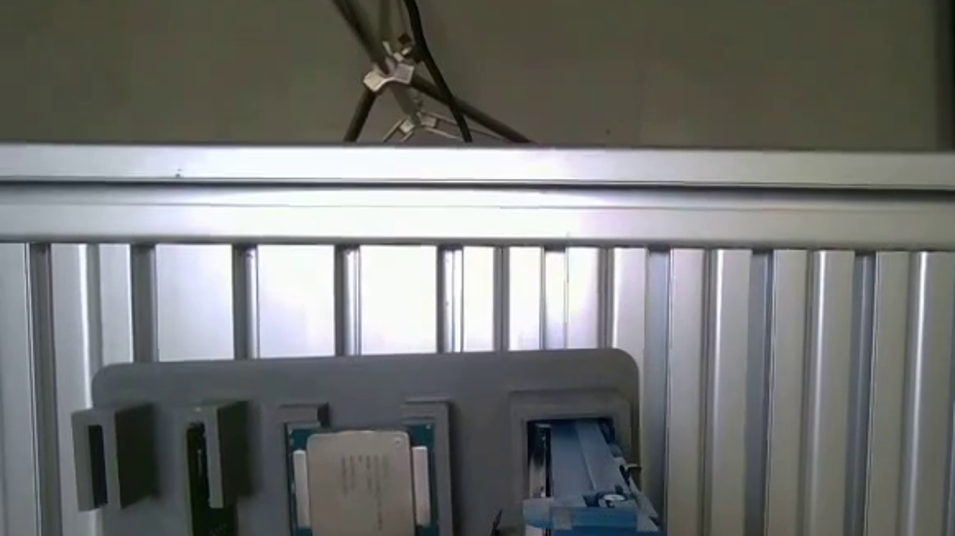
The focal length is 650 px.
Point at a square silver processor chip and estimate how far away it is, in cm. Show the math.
Pixel: (359, 471)
Endpoints: (309, 491), (411, 486)
Size in pixels = sqrt((411 - 309)^2 + (491 - 486)^2) = 102 px
True size: about 3.6 cm
Distance from the camera = focal length * true size / size in pixels = 650 * 3.6 / 102 = 22.9 cm
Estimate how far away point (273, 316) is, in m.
0.25
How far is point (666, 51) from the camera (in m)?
1.05
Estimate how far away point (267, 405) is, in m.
0.24
